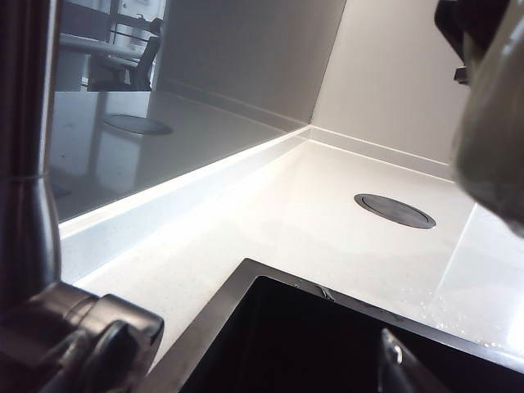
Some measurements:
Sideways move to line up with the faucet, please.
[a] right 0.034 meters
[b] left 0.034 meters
[b]
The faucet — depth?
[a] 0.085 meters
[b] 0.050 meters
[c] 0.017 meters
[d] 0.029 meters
[a]
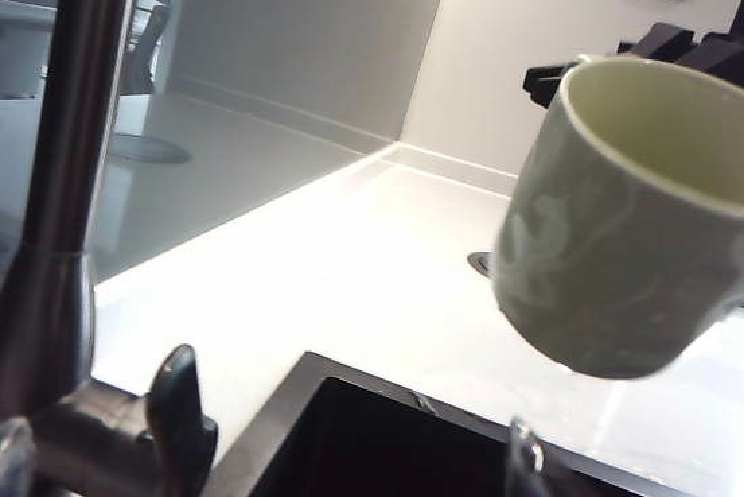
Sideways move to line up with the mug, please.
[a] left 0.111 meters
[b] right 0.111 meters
[b]
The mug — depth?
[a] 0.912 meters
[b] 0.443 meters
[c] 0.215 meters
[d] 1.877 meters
[c]
